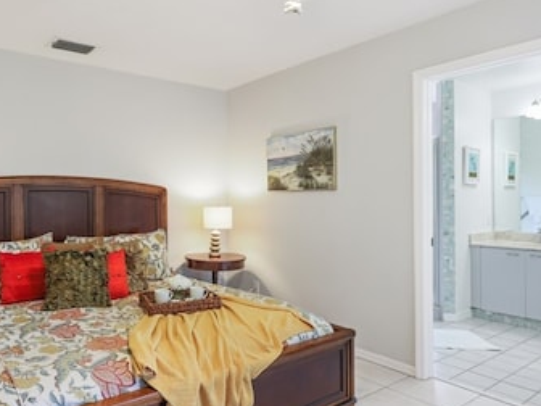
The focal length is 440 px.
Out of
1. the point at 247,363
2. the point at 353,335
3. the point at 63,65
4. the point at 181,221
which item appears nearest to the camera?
the point at 247,363

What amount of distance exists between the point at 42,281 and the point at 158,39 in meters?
2.01

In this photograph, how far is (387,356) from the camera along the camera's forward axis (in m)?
3.52

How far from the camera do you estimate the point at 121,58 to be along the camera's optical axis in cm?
370

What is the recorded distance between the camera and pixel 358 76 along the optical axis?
3.67 metres

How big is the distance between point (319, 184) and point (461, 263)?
203cm

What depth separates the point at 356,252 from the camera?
3.71 m

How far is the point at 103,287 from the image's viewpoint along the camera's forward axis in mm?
2690

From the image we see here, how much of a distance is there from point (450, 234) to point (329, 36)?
2.58 meters

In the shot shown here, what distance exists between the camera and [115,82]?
13.2ft

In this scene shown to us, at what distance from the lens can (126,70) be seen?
13.2 ft

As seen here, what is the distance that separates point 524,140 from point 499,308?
6.33ft

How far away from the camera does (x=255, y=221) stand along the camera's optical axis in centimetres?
462

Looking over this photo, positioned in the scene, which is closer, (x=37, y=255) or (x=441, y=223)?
(x=37, y=255)

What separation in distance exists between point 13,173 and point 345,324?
3060 millimetres

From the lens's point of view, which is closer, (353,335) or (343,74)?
(353,335)

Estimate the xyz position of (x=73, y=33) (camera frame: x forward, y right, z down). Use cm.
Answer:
(306, -148, -128)

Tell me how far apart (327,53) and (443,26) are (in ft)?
3.18

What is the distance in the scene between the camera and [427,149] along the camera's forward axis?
3.30 m

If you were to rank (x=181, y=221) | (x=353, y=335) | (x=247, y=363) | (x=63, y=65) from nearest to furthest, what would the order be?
(x=247, y=363) < (x=353, y=335) < (x=63, y=65) < (x=181, y=221)

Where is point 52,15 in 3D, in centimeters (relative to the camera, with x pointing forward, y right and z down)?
(274, -148, -127)

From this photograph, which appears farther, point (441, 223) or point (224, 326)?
point (441, 223)

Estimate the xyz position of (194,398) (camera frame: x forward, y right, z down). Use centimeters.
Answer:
(182, -34, 83)
